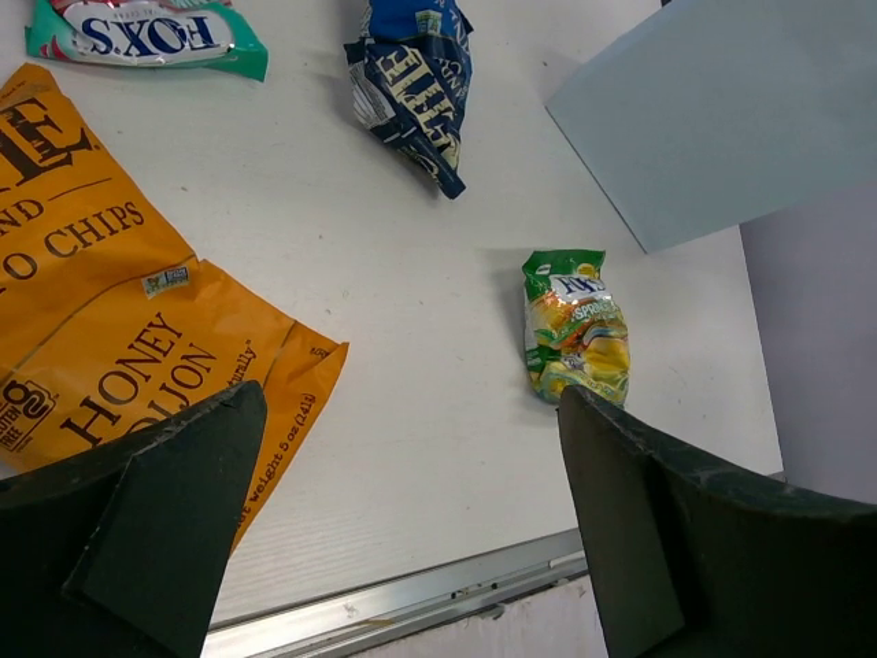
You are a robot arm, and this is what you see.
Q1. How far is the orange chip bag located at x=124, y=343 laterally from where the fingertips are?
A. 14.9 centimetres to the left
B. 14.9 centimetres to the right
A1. A

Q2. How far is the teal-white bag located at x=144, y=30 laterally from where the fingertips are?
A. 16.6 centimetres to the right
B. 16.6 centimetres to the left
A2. B

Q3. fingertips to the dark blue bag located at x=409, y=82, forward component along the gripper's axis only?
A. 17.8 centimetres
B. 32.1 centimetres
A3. B

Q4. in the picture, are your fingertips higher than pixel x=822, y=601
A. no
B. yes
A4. B

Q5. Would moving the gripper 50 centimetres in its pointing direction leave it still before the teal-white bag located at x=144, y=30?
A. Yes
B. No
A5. B

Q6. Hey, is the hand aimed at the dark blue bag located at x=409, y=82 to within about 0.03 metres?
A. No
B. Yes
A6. A

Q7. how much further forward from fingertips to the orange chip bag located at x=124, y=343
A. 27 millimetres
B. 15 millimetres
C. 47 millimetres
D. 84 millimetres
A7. D

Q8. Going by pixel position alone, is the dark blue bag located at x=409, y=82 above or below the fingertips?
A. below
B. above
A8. B

